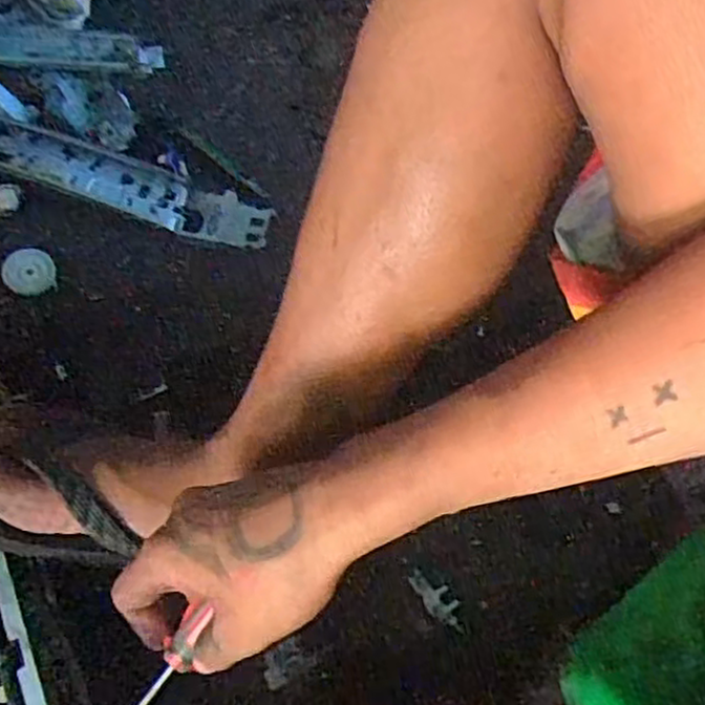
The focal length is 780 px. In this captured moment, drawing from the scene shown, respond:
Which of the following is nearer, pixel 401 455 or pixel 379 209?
pixel 401 455

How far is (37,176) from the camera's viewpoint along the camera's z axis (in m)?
0.755

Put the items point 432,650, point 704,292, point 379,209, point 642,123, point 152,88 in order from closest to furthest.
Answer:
point 704,292
point 642,123
point 379,209
point 432,650
point 152,88

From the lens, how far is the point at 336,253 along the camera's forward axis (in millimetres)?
410

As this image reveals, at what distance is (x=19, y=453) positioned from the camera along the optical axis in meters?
0.474

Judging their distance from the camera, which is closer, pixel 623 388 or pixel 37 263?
pixel 623 388

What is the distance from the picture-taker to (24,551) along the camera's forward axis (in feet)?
1.561

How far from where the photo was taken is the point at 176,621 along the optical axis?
0.398 meters

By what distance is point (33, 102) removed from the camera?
0.793 m

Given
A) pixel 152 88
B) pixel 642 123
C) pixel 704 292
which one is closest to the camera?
pixel 704 292

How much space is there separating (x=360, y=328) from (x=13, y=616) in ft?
0.880

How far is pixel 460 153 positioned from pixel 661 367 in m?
0.133

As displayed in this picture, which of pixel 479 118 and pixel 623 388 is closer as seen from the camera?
pixel 623 388

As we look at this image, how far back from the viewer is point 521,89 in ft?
1.153

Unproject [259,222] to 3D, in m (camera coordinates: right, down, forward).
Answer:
(-0.089, -0.124, 0.747)

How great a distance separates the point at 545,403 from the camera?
12.53 inches

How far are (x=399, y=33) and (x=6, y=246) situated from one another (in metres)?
0.525

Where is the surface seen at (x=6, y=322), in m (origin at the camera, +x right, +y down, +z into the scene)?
(-0.313, -0.027, 0.700)

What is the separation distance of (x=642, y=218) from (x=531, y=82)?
87 millimetres

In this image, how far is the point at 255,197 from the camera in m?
0.761

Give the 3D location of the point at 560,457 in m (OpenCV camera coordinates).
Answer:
(0.086, 0.044, 0.324)

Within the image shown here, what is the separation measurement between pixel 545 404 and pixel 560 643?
1.160 feet

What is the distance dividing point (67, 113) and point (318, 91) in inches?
10.94
